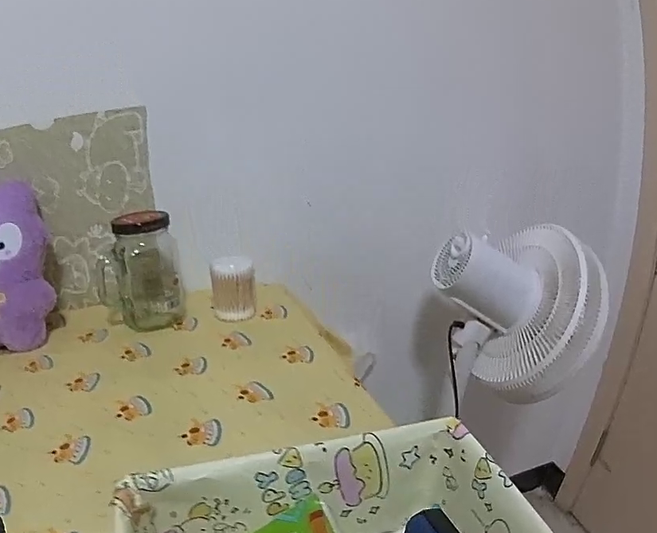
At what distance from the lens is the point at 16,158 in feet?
1.81

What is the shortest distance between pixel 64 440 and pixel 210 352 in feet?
0.65

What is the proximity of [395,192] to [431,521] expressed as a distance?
720 millimetres

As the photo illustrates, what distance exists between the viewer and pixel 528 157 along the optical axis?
87.7 cm

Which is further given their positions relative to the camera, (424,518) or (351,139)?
(351,139)

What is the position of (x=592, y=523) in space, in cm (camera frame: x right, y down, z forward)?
(80.7, 65.1, 112.5)

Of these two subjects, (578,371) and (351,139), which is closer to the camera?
(578,371)

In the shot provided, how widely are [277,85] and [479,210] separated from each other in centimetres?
41.8

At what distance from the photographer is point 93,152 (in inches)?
23.48

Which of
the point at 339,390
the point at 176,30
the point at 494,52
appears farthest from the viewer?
the point at 494,52

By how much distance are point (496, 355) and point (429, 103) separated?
15.96 inches

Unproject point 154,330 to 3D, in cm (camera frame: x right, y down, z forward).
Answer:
(-21.5, 7.7, 57.8)

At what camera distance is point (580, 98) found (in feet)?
2.91

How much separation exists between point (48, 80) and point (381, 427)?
0.58 meters

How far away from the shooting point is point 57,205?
59.3cm

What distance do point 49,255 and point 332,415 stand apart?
454mm

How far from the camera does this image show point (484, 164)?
84.4 cm

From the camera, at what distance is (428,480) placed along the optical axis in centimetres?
27.3

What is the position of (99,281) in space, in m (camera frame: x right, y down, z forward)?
(-0.323, 0.013, 0.646)

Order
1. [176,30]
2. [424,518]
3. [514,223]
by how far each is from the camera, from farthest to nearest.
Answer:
[514,223], [176,30], [424,518]

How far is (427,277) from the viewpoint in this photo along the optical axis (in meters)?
0.86

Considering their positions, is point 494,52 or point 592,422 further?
point 592,422

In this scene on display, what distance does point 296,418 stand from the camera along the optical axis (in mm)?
421
